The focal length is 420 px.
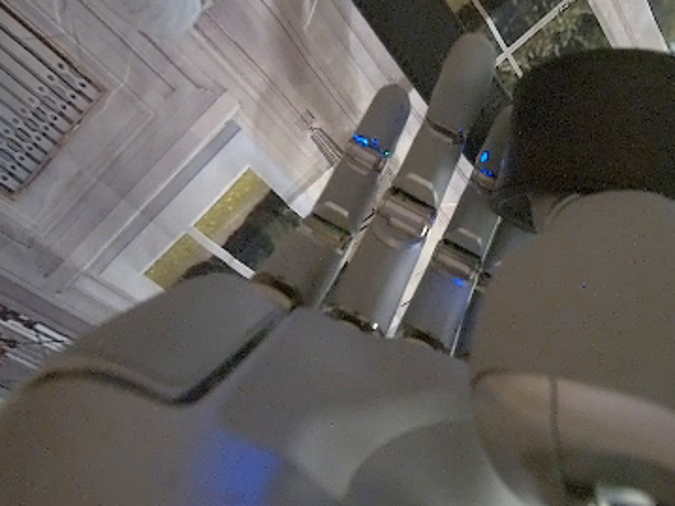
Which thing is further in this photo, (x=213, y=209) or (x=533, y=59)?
(x=213, y=209)

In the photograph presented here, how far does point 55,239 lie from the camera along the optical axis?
48.9cm

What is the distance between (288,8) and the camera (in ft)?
1.27

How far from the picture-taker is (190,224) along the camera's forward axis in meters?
0.48

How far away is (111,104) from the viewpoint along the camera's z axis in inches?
16.78

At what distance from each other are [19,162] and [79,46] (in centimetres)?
12.0

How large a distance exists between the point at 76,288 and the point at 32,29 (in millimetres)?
232

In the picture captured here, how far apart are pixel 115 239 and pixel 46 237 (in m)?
0.06

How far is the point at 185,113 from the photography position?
1.414 ft

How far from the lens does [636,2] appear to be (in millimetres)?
317

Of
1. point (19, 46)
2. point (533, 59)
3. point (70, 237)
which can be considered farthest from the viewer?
point (70, 237)

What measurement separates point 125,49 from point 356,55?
196 millimetres

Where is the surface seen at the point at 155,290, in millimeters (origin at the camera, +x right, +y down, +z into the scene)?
(-191, 37, 519)

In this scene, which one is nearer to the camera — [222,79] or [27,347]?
[222,79]

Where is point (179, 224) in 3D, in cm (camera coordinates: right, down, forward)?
(-15.5, -2.8, 48.0)

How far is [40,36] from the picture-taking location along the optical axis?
404 millimetres

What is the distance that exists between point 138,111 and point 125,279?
17.3cm

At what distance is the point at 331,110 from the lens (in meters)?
0.42

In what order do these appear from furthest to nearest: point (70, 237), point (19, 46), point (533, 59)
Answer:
point (70, 237) → point (19, 46) → point (533, 59)

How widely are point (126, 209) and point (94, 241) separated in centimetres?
4.9

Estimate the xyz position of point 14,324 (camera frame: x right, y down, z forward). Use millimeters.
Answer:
(-319, 67, 518)

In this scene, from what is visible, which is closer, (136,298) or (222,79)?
(222,79)

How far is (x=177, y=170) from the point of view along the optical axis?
1.488ft
